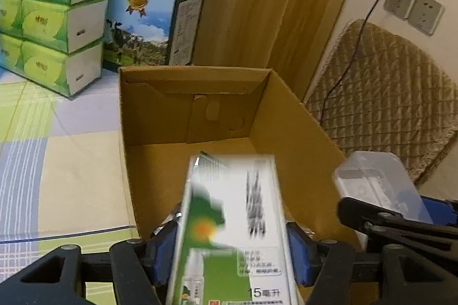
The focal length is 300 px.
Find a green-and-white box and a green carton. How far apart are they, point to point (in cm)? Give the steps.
Green-and-white box: at (231, 254), depth ≈ 12.4 cm
Green carton: at (5, 9), depth ≈ 38.3 cm
Difference across the image ≈ 51.9 cm
Depth difference = 38.3 - 12.4 = 25.9 cm
Distance = √(difference across the image² + depth difference²) = √(51.9² + 25.9²) = 58.0 cm
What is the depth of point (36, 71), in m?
0.440
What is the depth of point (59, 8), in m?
0.356
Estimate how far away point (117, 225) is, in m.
0.325
